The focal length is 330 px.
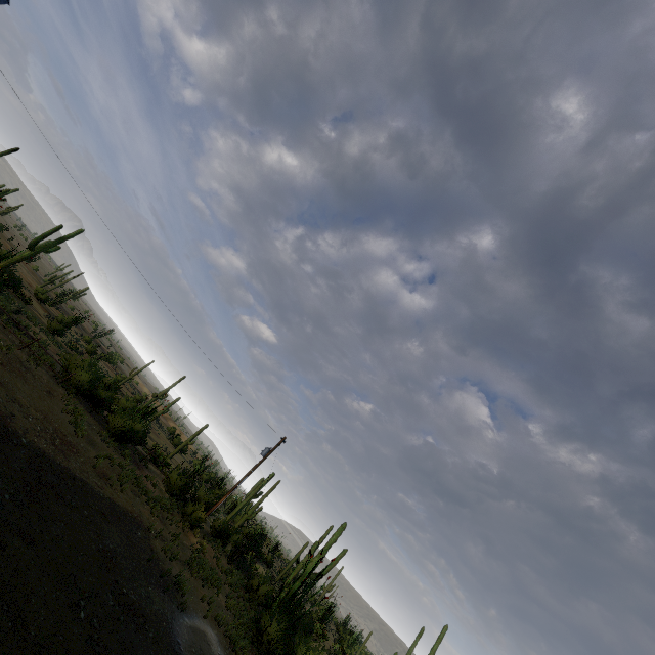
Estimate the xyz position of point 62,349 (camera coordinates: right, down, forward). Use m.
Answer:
(-27.62, 2.30, 34.19)

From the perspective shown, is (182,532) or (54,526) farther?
(182,532)

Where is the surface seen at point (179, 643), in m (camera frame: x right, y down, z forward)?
(-4.40, 9.38, 9.73)

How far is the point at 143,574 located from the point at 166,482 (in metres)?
12.0

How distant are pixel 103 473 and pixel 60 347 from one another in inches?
975

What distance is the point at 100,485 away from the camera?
1324 cm

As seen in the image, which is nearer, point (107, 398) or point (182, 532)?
point (182, 532)

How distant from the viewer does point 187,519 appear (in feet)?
66.7

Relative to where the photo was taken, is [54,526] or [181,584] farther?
[181,584]

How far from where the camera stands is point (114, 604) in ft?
26.5

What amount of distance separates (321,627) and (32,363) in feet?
145

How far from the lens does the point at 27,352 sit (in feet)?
55.4

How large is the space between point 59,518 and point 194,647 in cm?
615

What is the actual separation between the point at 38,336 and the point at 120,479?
19.6 metres

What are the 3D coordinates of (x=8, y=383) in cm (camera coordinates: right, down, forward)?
(-1195, 209, 1227)

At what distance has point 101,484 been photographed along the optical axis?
44.1 ft

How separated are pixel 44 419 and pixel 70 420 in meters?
2.28

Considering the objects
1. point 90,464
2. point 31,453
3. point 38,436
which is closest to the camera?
point 31,453

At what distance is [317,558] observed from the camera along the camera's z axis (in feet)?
76.0

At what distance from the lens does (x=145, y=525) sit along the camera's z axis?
14.6 meters

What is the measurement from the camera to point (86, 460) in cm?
1384

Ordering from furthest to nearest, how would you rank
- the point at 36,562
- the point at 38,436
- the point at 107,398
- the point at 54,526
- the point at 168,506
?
the point at 107,398, the point at 168,506, the point at 38,436, the point at 54,526, the point at 36,562

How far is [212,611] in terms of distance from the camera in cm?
1422
